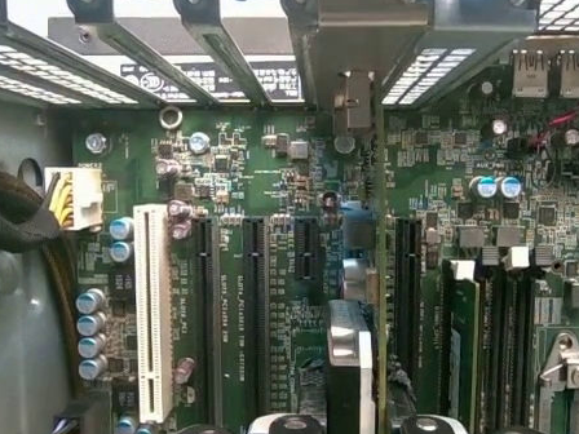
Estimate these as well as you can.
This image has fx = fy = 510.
distance camera the gpu at pixel (350, 402) approximately 127 millimetres
i need the depth for the motherboard at pixel (263, 169) approximately 208 millimetres
What is the distance between the camera and the spot at (331, 158)? approximately 206 millimetres
Report the point-to-point distance between the spot at (126, 190) and the motherboard at pixel (263, 169). approximately 56 millimetres
Estimate depth: the spot at (277, 282). approximately 210 millimetres
Distance of the spot at (228, 110) from the lens? approximately 207 millimetres
